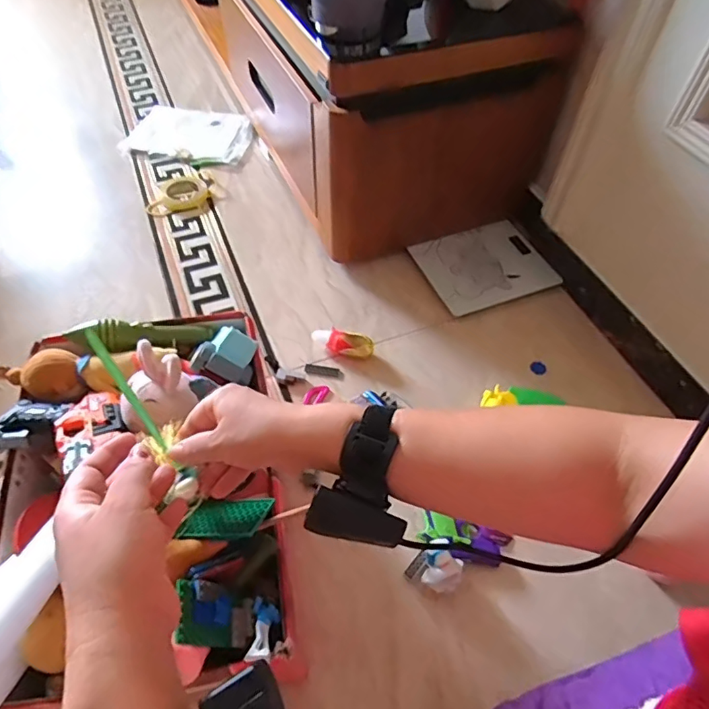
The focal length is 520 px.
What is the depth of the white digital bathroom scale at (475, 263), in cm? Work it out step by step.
Edges: (408, 248), (561, 282)
Actual size ≈ 33.1 cm
Size in pixels = √((561 − 408)² + (282 − 248)²) = 157 px
Depth = focal length × actual size / size in pixels = 520 × 33.1 / 157 = 109.6 cm
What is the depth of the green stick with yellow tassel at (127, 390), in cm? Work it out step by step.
Edges: (87, 327), (178, 470)
Actual size ≈ 16.3 cm
Size in pixels = √((178 − 87)² + (470 − 327)²) = 169 px
Depth = focal length × actual size / size in pixels = 520 × 16.3 / 169 = 50.2 cm
